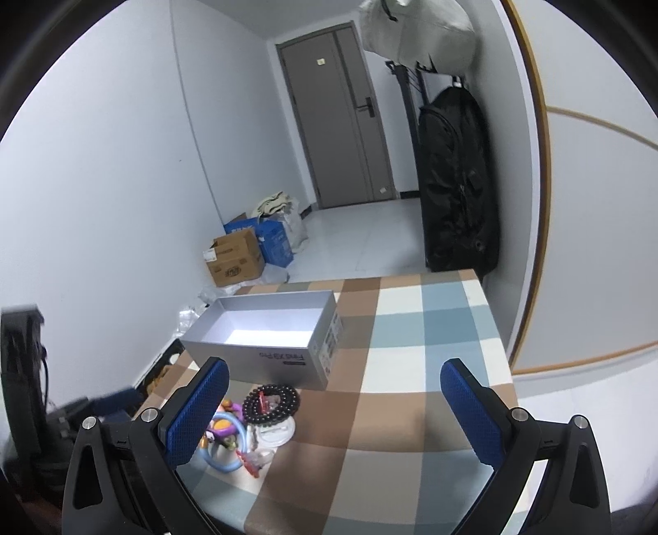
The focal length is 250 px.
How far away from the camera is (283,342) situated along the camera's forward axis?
32.3 cm

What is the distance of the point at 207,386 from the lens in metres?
0.081

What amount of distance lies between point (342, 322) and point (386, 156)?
231.7cm

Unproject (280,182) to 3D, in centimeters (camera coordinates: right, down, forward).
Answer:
(-48.4, -91.0, 206.1)

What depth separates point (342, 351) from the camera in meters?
0.288

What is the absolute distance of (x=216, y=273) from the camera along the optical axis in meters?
1.200

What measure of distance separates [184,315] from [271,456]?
1065mm

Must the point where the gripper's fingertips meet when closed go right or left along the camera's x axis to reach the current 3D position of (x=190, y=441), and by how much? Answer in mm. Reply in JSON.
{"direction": "left", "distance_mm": 50}

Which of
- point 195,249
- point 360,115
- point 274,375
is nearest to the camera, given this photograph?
point 274,375

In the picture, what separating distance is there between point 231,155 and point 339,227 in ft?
3.331

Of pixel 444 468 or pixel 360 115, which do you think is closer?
pixel 444 468

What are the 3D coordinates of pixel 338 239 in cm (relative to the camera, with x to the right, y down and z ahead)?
(1.7, -32.8, 178.4)

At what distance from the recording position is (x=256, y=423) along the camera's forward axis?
0.203 metres

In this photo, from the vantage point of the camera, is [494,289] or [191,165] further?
[191,165]

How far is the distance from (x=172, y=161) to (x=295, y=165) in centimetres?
152.9

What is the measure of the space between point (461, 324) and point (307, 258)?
4.588 feet

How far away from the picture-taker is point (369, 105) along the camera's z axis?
1942mm

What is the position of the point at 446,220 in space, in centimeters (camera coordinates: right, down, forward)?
(22.7, -13.5, 47.6)

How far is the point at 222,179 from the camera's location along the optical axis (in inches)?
53.98

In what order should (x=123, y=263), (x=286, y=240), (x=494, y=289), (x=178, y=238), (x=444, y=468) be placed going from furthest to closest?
(x=286, y=240), (x=178, y=238), (x=123, y=263), (x=494, y=289), (x=444, y=468)

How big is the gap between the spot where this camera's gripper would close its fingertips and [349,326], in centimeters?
19.6

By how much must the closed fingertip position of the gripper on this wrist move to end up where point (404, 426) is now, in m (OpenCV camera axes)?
(0.057, 0.083, 0.058)

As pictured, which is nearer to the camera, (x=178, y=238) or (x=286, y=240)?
(x=178, y=238)

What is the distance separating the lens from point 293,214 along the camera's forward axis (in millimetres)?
1644

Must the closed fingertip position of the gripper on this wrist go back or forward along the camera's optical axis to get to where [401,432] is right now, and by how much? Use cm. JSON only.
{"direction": "forward", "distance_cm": 5.4}

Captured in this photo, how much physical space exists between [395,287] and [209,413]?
331mm

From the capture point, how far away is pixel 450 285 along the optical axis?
1.125 feet
